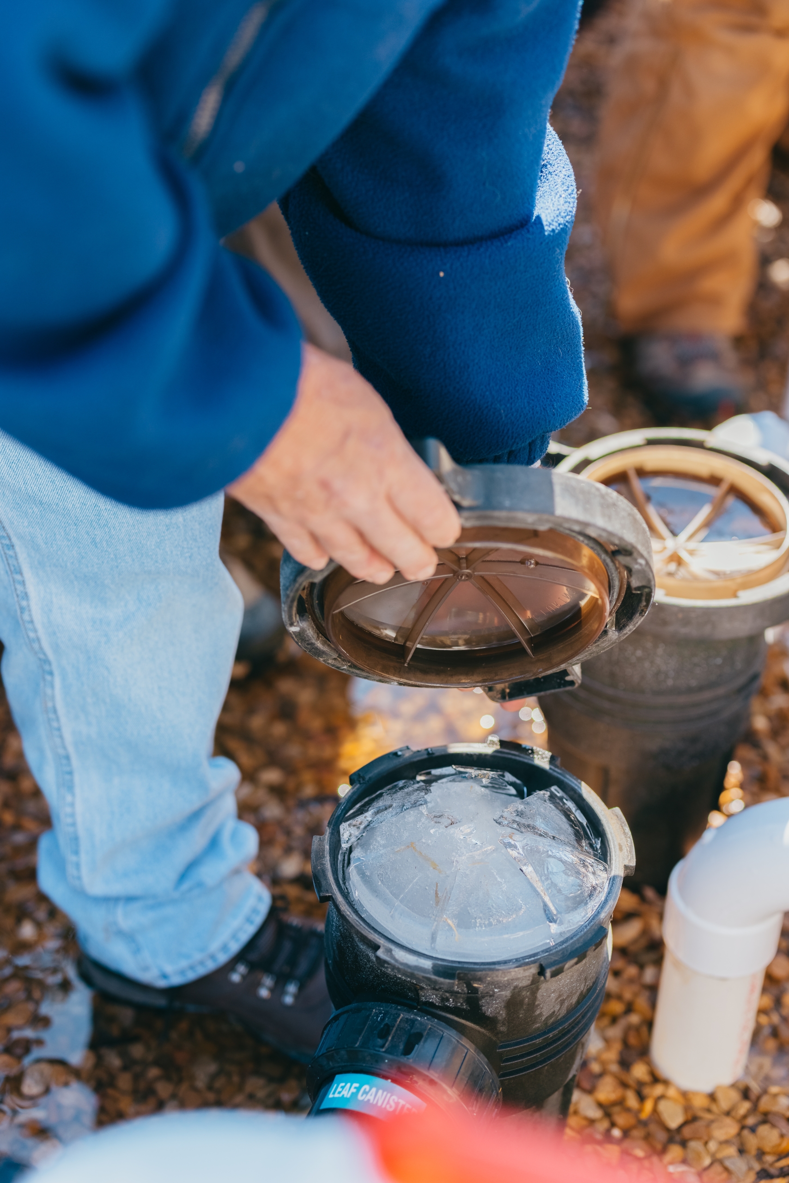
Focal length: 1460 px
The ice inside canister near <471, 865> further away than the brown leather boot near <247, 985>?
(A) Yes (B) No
B
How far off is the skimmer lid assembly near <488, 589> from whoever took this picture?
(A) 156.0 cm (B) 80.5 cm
B
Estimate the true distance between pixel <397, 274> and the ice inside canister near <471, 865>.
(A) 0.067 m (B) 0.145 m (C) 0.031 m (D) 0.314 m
D
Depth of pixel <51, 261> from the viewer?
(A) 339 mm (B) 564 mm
B
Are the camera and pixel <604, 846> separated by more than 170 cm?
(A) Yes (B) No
B
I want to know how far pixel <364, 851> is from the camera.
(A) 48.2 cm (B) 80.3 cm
B
